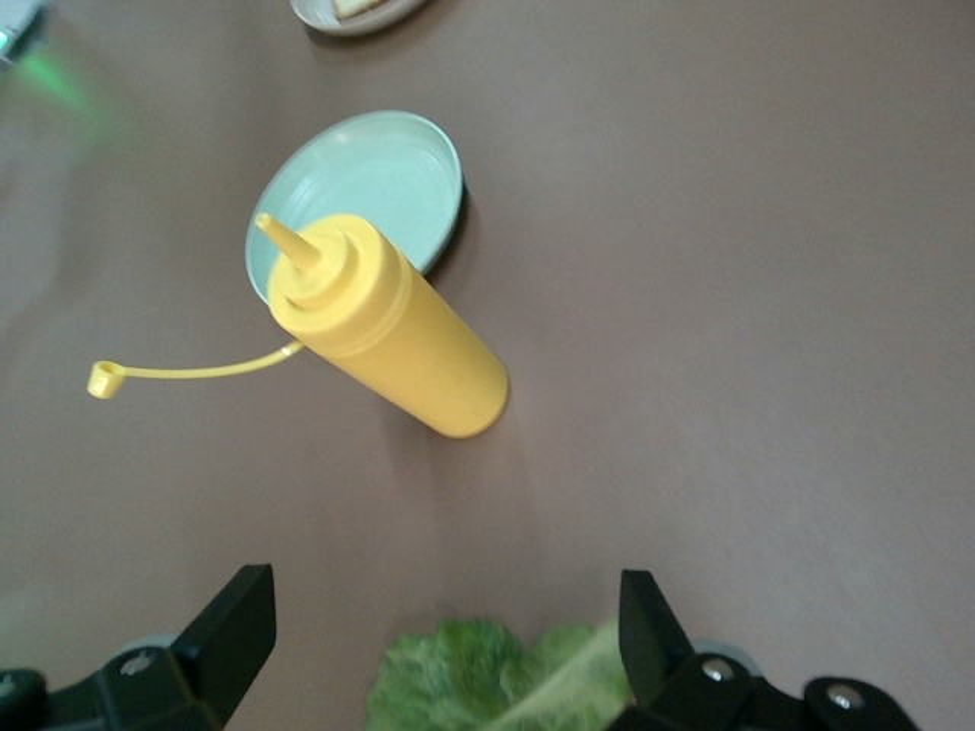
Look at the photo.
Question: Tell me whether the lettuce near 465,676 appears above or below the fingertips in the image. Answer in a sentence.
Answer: The lettuce near 465,676 appears below the fingertips in the image.

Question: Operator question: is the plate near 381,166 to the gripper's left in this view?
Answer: Yep

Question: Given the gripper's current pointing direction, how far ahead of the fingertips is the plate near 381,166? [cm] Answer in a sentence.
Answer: The fingertips would draw level with the plate near 381,166 after a forward move of 36.5 cm.

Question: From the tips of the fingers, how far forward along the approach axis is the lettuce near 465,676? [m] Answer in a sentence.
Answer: The along-axis distance from the fingertips to the lettuce near 465,676 works out to 0.143 m.

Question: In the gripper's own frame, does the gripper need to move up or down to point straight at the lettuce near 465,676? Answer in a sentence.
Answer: In the gripper's own frame, the vertical direction toward the lettuce near 465,676 is down.

